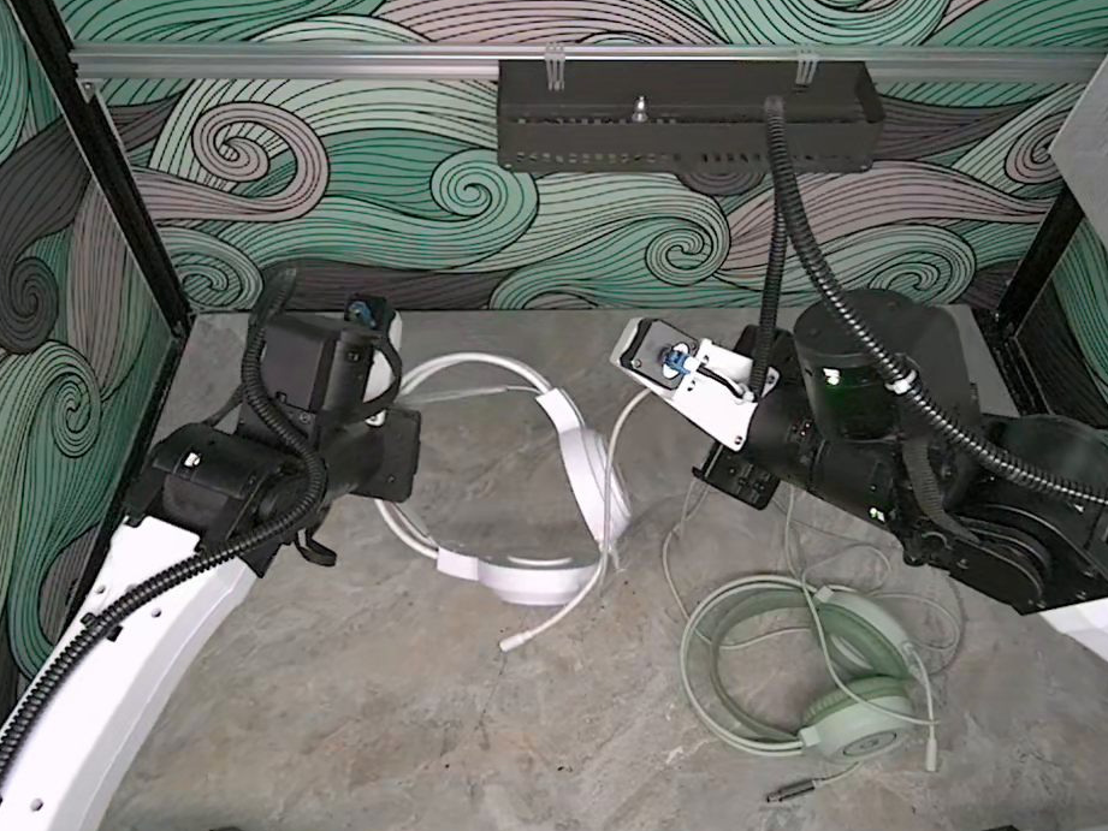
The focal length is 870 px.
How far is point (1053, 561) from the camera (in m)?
0.382
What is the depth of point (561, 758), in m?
0.851
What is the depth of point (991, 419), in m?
0.445
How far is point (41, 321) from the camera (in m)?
0.963
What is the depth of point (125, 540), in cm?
45.5
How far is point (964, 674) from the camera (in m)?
0.911
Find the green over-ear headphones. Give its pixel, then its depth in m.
(864, 713), 0.786 m
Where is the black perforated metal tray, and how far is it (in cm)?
(701, 116), 98.0 cm
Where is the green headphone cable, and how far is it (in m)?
(695, 633), 0.931 m
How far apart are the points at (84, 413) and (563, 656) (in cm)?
64.2
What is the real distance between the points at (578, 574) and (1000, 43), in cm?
79.0
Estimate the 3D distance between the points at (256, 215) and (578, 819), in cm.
84.4
